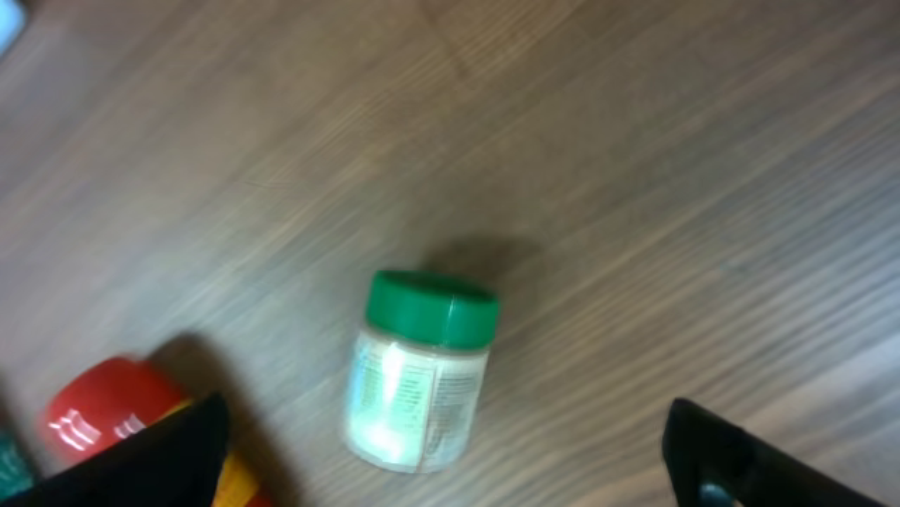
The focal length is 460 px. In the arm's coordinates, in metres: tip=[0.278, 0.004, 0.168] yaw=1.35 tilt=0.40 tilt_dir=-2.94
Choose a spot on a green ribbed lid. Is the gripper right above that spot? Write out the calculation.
Green ribbed lid: pixel (429, 307)
Spot straight below the gripper: (492, 309)
Offset right in the picture ≈ -0.026 m
Offset up in the picture ≈ 0.003 m
Picture right, in the arm's axes = (cos(yaw), sin(yaw)) = (cos(1.35), sin(1.35)) = (0.219, 0.976)
Picture up, in the arm's axes = (-sin(yaw), cos(yaw)) = (-0.976, 0.219)
Move = offset right × picture right + offset up × picture up = -0.026 × (0.219, 0.976) + 0.003 × (-0.976, 0.219) = (-0.009, -0.025) m
Target = tip + move = (0.278, 0.004) + (-0.009, -0.025) = (0.269, -0.021) m
Distance to move = √((-0.009)² + (-0.025)²) = 0.027 m
Lined up (within 0.02 m)? 0.027 ≥ 0.02, so no
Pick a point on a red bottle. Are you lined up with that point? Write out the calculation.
Red bottle: pixel (120, 396)
Spot straight below the gripper: (492, 309)
Offset right in the picture ≈ -0.210 m
Offset up in the picture ≈ -0.059 m
Picture right, in the arm's axes = (cos(yaw), sin(yaw)) = (cos(1.35), sin(1.35)) = (0.219, 0.976)
Picture up, in the arm's axes = (-sin(yaw), cos(yaw)) = (-0.976, 0.219)
Move = offset right × picture right + offset up × picture up = -0.210 × (0.219, 0.976) + (-0.059) × (-0.976, 0.219) = (0.012, -0.218) m
Target = tip + move = (0.278, 0.004) + (0.012, -0.218) = (0.290, -0.214) m
Distance to move = √(0.012² + (-0.218)²) = 0.218 m
Lined up (within 0.02 m)? 0.218 ≥ 0.02, so no
